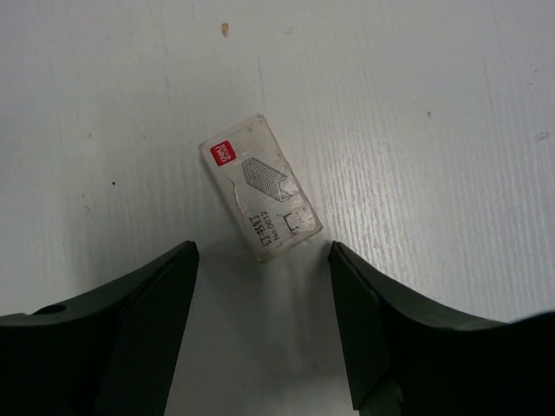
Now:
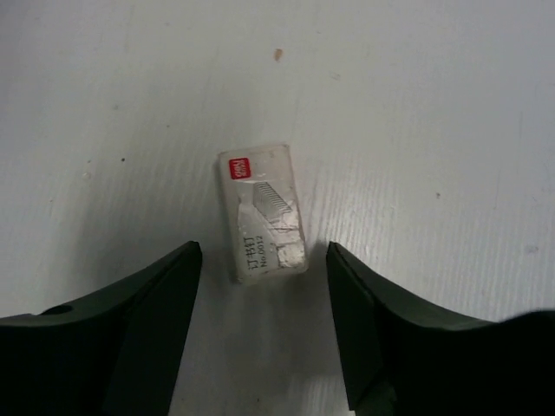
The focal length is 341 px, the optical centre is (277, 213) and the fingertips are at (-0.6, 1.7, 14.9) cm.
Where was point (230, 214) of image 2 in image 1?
[229, 201]
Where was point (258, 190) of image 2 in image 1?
[248, 168]
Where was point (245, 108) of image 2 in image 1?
[211, 94]
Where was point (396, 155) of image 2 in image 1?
[374, 88]
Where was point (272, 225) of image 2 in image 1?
[273, 197]
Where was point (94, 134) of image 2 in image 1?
[78, 168]
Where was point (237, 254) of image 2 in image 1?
[248, 237]
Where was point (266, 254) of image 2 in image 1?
[276, 226]
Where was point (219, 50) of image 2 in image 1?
[167, 46]
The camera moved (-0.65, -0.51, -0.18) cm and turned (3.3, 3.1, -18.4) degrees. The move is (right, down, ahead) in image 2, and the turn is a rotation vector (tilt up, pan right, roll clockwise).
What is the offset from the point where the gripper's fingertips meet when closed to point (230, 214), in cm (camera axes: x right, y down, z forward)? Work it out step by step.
In image 1: (229, 201)
Lens distortion: small
Corrected for the turn = (229, 201) rotated by (-3.3, -3.1, 18.4) degrees = (214, 203)
Parallax in x = 214 − 230 = -16 px
Pixels from centre = 214 − 277 = -63 px
Depth = (focal length × move right − pixels from centre × move ahead) ÷ parallax = (341 × (-0.65) − (-63) × (-0.18)) ÷ (-16) = (-221.65 − 11.34) ÷ (-16) = -232.99 ÷ (-16) = 14.6 cm
Right of the camera = (x − centre x) × depth ÷ focal length = (230 − 277) × 14.6 ÷ 341 = -2.0 cm
Down from the camera = (y − centre y) × depth ÷ focal length = (214 − 213) × 14.6 ÷ 341 = 0.0 cm
From the fingertips = (right, down, depth) − fingertips = (-2.0, 0.0, 14.6) − (-0.6, 1.7, 14.9) = (-1.4, -1.7, -0.3) cm
Between the fingers? maybe
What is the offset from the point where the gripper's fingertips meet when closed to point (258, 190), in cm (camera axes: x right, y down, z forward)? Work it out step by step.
In image 1: (248, 168)
Lens distortion: small
Corrected for the turn = (248, 168) rotated by (-3.3, -3.1, 18.4) degrees = (242, 178)
Parallax in x = 242 − 258 = -16 px
Pixels from centre = 242 − 277 = -35 px
Depth = (focal length × move right − pixels from centre × move ahead) ÷ parallax = (341 × (-0.65) − (-35) × (-0.18)) ÷ (-16) = (-221.65 − 6.3) ÷ (-16) = -227.95 ÷ (-16) = 14.2 cm
Right of the camera = (x − centre x) × depth ÷ focal length = (258 − 277) × 14.2 ÷ 341 = -0.8 cm
Down from the camera = (y − centre y) × depth ÷ focal length = (190 − 213) × 14.2 ÷ 341 = -1.0 cm
From the fingertips = (right, down, depth) − fingertips = (-0.8, -1.0, 14.2) − (-0.6, 1.7, 14.9) = (-0.2, -2.7, -0.7) cm
Between the fingers? no
